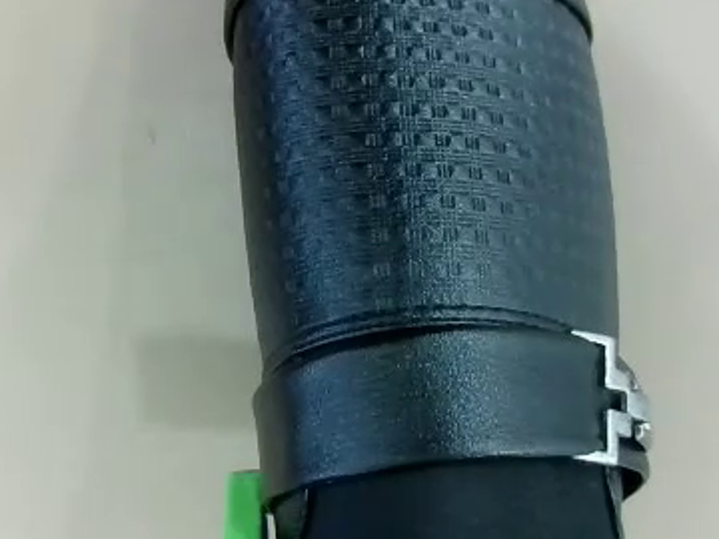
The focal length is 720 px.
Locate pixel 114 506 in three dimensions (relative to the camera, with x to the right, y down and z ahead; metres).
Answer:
(-0.075, 0.074, 0.209)

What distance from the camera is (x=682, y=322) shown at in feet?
0.67

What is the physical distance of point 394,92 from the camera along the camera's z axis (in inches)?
4.85

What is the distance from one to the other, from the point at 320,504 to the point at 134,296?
0.335 ft

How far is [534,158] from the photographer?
0.419 feet

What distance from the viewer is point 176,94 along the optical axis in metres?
0.17

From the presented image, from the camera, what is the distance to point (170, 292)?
19.0 cm

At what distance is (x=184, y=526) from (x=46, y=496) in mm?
45

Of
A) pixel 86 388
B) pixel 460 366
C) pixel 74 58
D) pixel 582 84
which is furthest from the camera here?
pixel 86 388

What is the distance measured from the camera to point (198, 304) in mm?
192

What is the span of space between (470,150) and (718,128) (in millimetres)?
106

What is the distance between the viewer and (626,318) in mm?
201

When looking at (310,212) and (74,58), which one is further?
(74,58)

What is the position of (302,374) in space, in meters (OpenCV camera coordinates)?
(-0.009, 0.017, 0.118)

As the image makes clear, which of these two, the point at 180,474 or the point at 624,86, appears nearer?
the point at 624,86

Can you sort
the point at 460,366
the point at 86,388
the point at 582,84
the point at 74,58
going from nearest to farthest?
the point at 460,366 → the point at 582,84 → the point at 74,58 → the point at 86,388

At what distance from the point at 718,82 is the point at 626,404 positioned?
109mm

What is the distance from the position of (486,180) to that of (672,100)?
0.309 feet

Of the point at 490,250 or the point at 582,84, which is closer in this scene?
the point at 490,250

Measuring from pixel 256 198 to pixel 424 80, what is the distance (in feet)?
0.12

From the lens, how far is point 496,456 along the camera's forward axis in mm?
109

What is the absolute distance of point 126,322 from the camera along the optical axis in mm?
192

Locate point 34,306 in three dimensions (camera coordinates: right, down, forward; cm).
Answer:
(-9.0, 1.0, 18.8)
